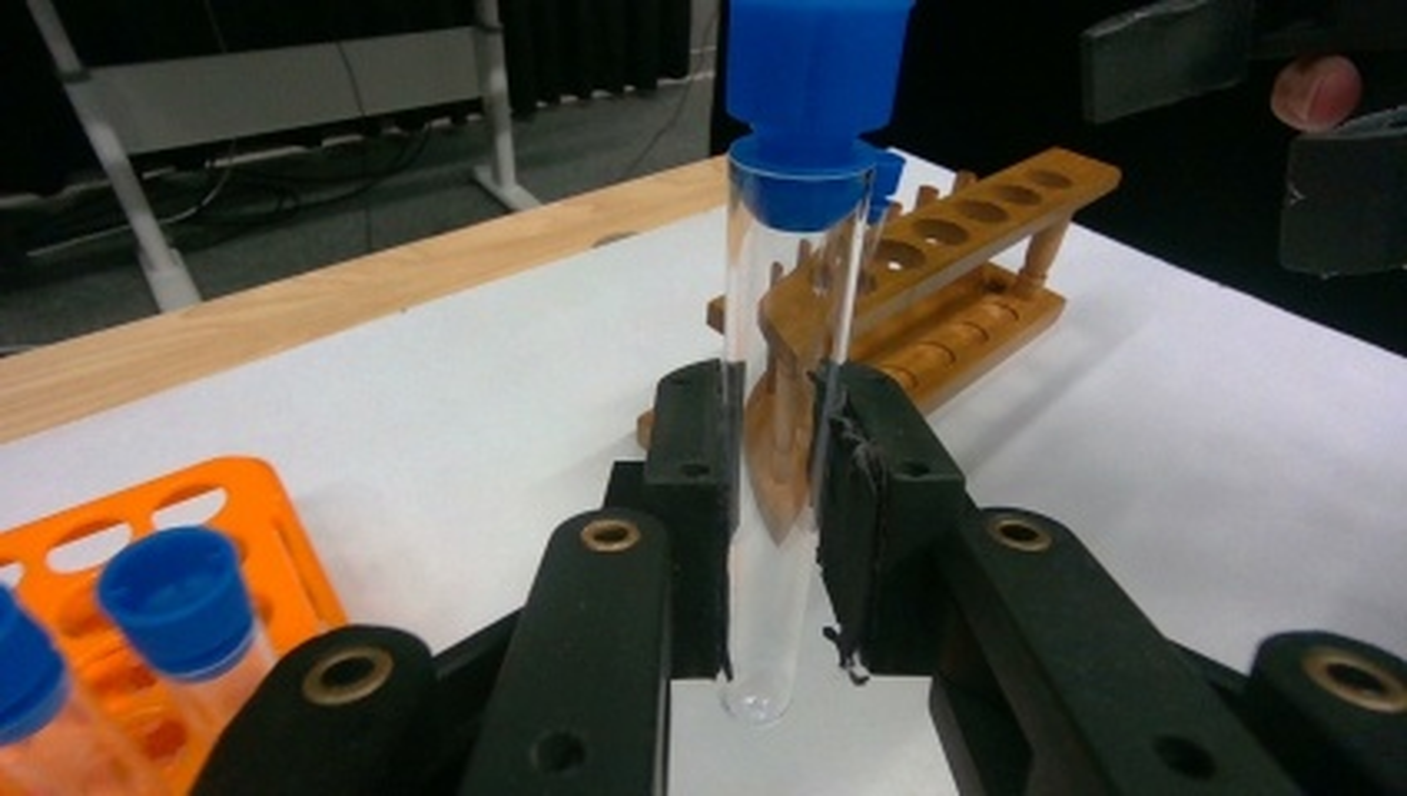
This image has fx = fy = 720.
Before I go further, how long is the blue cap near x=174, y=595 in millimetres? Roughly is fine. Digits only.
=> 21
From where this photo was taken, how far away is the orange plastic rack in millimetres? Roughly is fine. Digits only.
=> 189
